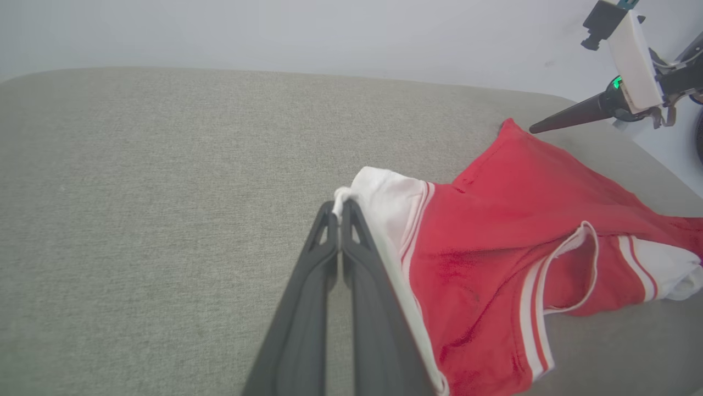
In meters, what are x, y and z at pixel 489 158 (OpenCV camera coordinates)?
(0.173, -0.038, 0.334)

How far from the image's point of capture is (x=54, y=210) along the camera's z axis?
0.670ft

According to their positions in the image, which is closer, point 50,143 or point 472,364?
point 472,364

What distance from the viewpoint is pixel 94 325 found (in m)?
0.163

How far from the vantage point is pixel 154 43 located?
1.655 feet

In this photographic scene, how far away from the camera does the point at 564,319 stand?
0.229 meters

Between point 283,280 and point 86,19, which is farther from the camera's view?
point 86,19

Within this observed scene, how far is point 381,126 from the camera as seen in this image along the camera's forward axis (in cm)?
35.3

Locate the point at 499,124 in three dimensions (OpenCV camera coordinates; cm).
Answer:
(23.0, -9.8, 41.3)

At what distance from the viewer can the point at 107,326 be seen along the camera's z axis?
16.3 cm

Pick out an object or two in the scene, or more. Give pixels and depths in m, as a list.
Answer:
- striped collar (572, 264): 0.248 m
- pale wall (274, 33): 0.539 m

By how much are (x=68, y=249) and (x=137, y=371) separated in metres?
0.107

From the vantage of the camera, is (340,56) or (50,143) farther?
(340,56)

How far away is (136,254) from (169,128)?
15.0cm

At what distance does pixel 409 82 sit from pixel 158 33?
480 millimetres

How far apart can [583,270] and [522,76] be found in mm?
678

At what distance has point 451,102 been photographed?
0.441m

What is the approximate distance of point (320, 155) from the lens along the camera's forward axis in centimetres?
29.3
